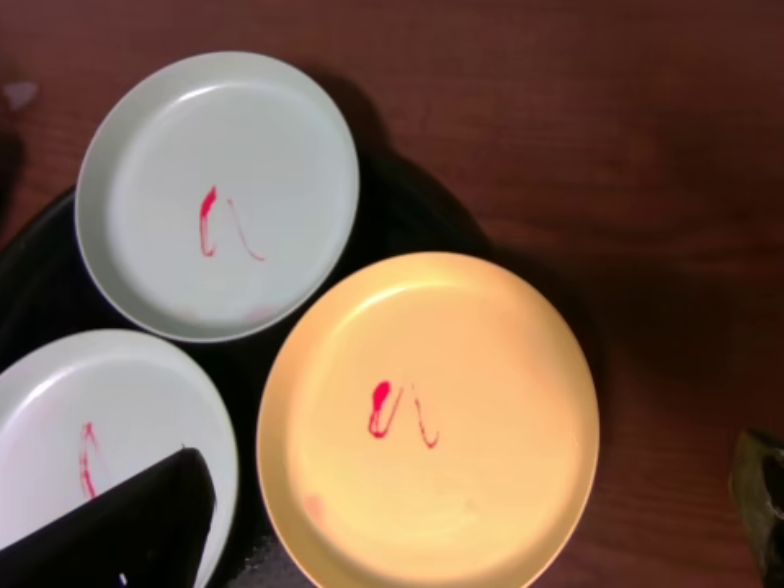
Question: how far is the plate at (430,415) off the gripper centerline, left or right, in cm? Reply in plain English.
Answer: The side offset from the fingertips to the plate at (430,415) works out to 1.5 cm left.

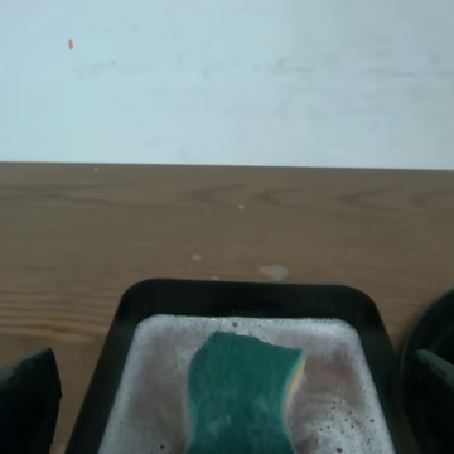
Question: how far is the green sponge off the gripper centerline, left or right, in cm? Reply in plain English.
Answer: The side offset from the fingertips to the green sponge works out to 0.8 cm right.

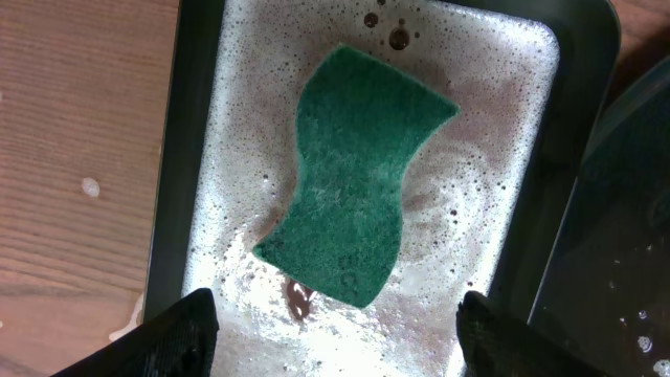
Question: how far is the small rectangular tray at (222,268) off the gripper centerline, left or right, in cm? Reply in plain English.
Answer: The side offset from the fingertips to the small rectangular tray at (222,268) works out to 6.6 cm left.

